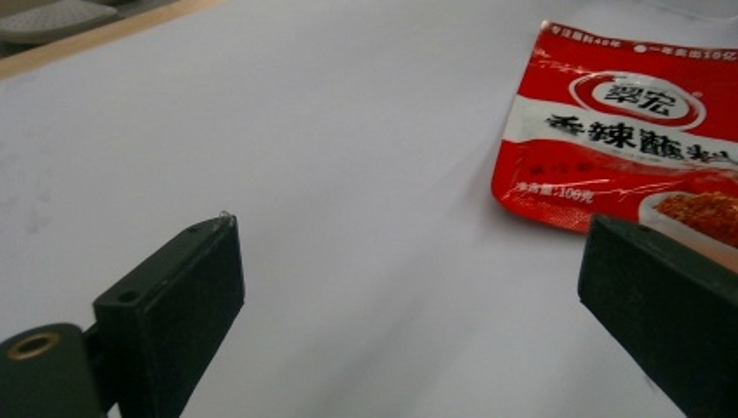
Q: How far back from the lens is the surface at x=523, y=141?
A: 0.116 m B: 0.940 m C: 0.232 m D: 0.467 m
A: C
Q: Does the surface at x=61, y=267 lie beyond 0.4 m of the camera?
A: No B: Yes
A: A
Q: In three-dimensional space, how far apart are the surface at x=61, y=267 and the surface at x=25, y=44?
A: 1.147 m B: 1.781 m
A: B
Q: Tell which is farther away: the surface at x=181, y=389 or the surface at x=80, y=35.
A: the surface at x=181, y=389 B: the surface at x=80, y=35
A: B
